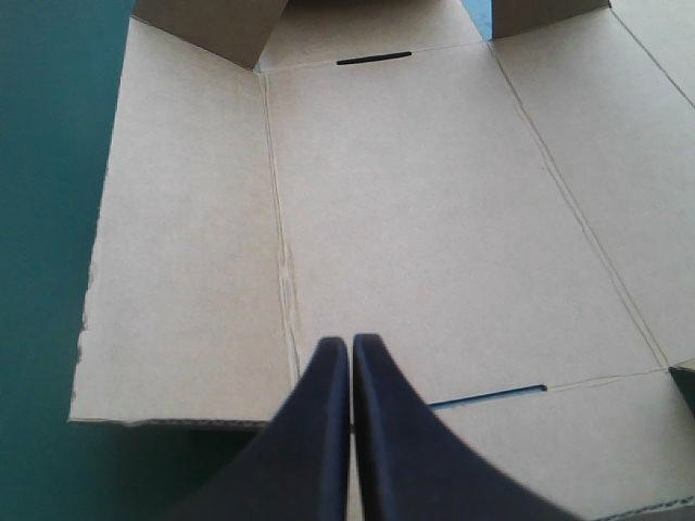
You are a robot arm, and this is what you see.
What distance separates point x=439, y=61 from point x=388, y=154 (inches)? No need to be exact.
4
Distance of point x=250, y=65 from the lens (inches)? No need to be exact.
16
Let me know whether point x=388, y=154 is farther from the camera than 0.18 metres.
Yes
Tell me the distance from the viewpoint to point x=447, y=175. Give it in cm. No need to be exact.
35
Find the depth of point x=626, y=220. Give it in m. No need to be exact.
0.32
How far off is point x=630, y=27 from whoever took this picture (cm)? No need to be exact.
42
